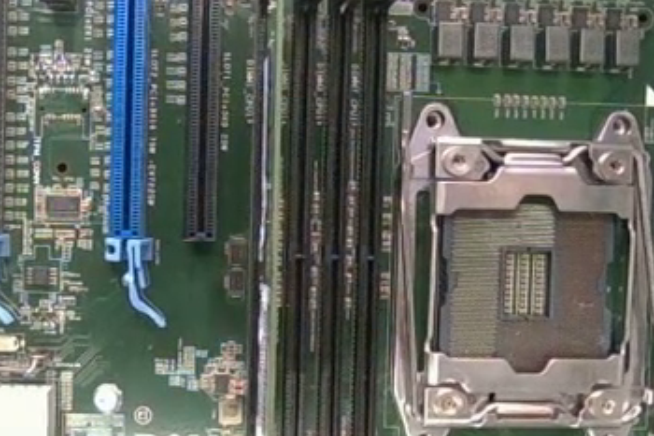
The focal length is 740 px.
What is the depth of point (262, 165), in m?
0.21
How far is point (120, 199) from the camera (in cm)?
20.4
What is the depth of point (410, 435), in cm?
21.7
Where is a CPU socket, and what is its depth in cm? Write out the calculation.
Position in the image: (524, 257)
Edge pixels: (531, 141), (531, 425)
Size in pixels = 425 - 141 = 284 px
Real size ~ 8.3 cm
Depth = focal length * real size / size in pixels = 740 * 8.3 / 284 = 21.6 cm
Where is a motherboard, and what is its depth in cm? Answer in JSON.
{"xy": [367, 139], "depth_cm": 21.3}
